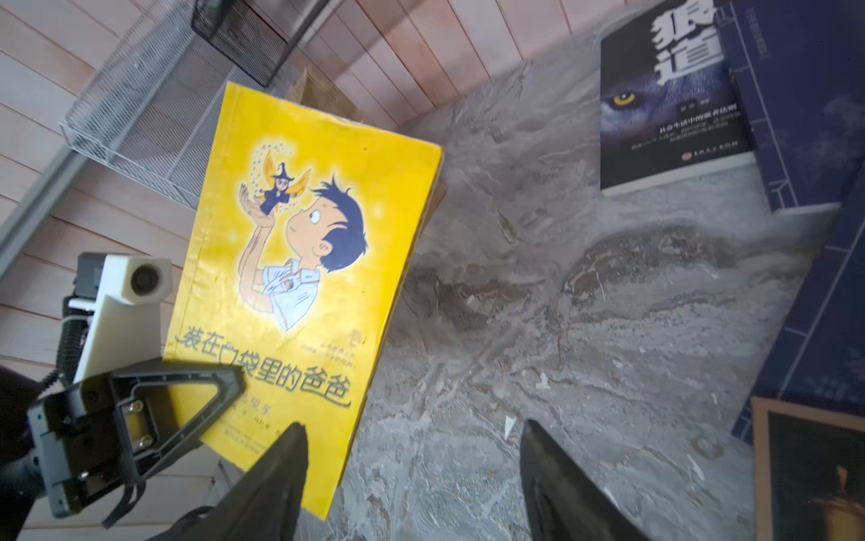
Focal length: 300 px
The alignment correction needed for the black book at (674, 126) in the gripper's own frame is 9 inches to the right and 3 inches up.
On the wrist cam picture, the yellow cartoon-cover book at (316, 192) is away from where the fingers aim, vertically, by 2 inches up.
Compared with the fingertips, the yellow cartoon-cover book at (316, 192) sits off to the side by 2 inches to the left.
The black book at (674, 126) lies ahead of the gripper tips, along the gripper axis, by 9 inches.
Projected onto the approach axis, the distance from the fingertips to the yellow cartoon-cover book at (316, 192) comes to 4 inches.
